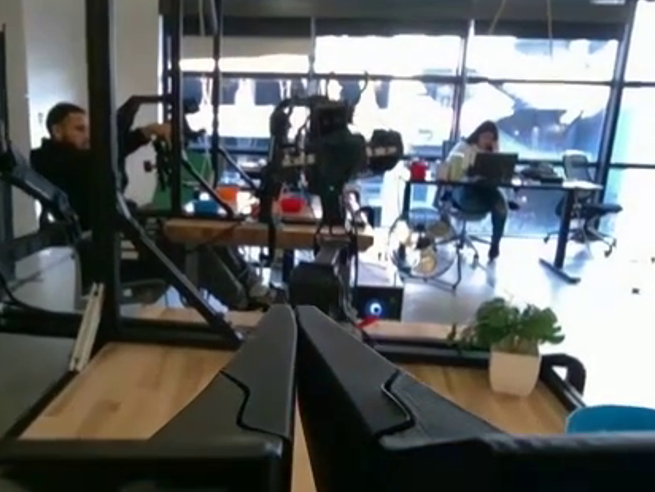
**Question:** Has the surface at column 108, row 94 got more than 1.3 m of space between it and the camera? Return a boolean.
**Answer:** False

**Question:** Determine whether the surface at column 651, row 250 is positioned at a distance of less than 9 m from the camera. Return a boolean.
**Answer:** True

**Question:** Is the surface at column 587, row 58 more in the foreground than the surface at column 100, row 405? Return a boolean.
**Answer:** False

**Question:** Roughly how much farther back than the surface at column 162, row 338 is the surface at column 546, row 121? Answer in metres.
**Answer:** 3.69 m.

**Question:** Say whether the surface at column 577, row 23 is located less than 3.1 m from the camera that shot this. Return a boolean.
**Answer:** False

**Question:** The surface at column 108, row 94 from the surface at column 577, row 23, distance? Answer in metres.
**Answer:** 4.65 m.

